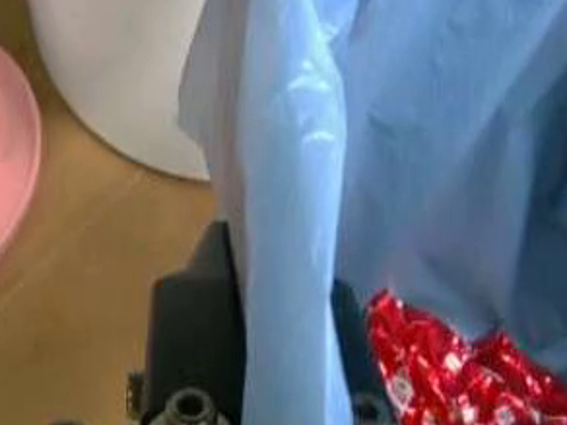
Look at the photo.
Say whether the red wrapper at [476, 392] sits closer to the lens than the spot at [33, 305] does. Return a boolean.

True

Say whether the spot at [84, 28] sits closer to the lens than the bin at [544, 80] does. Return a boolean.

False

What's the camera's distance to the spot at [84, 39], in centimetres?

Estimated at 47 cm.

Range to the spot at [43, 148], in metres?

About 0.53 m.

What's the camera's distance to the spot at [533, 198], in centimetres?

25 cm.

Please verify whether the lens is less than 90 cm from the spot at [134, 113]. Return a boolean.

True

